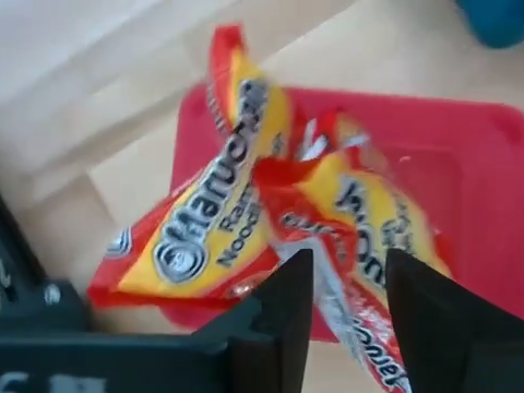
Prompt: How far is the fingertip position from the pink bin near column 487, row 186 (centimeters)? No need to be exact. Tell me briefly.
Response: The distance separating the pink bin near column 487, row 186 from the fingertips is 15 cm.

